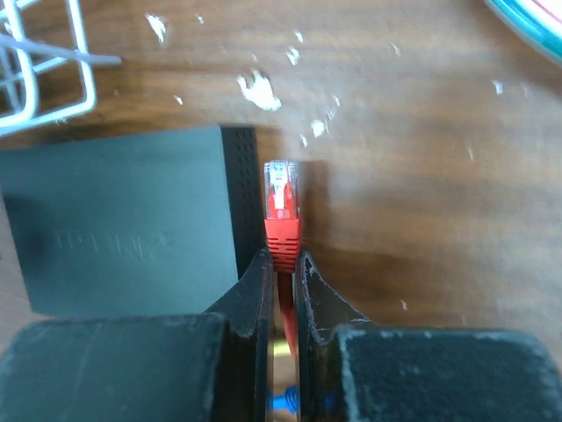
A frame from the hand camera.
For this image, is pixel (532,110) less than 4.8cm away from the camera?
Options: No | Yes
No
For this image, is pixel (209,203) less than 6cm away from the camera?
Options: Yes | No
No
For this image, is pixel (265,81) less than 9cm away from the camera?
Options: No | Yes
No
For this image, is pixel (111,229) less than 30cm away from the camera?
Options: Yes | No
Yes
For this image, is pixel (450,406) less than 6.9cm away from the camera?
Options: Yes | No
Yes
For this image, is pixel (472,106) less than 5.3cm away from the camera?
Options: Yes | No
No
